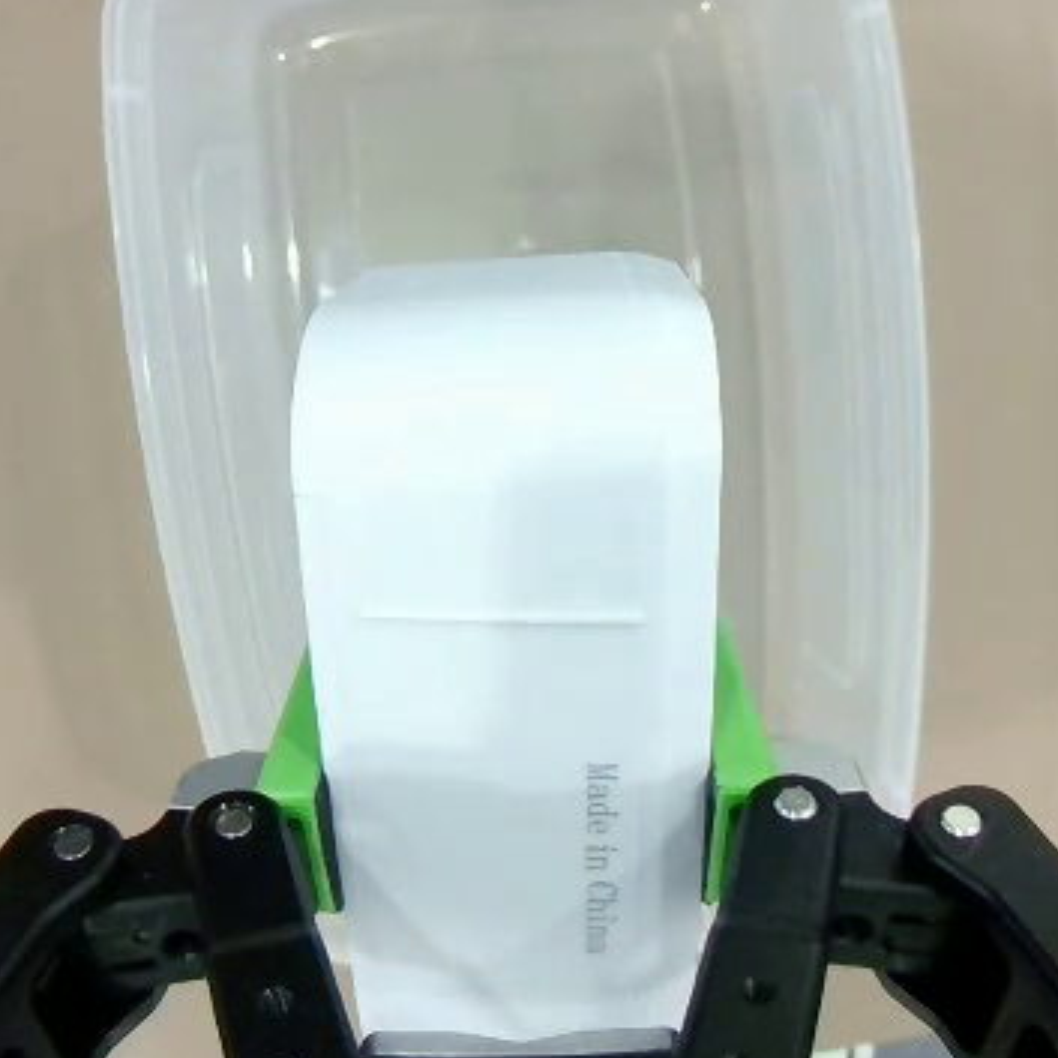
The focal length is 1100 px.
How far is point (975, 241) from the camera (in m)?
0.373
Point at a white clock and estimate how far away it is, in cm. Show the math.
Pixel: (511, 567)
Edges: (307, 639), (714, 639)
Apparent span = 714 - 307 = 407 px
Actual span ≈ 4.2 cm
Depth = focal length * actual span / apparent span = 1100 * 4.2 / 407 = 11.4 cm
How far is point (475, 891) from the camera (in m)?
0.119
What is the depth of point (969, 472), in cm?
38.8
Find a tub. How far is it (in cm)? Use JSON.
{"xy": [196, 175], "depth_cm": 31.6}
